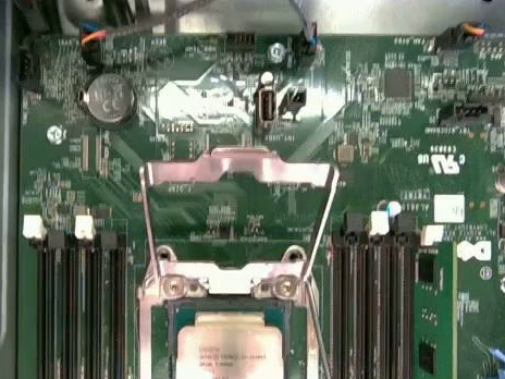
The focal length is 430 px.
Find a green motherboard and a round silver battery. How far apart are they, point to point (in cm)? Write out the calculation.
Green motherboard: pixel (377, 130), depth ≈ 18.5 cm
Round silver battery: pixel (107, 99), depth ≈ 18.0 cm
Offset across the image ≈ 11.6 cm
Depth offset = 18.5 − 18.0 = 0.5 cm
Distance = √(offset across the image² + depth offset²) = √(11.6² + 0.5²) = 11.6 cm
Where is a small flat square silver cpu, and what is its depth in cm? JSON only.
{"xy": [224, 359], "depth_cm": 17.6}
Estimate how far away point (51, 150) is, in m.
0.19
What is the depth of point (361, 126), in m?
0.18
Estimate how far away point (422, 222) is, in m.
0.18
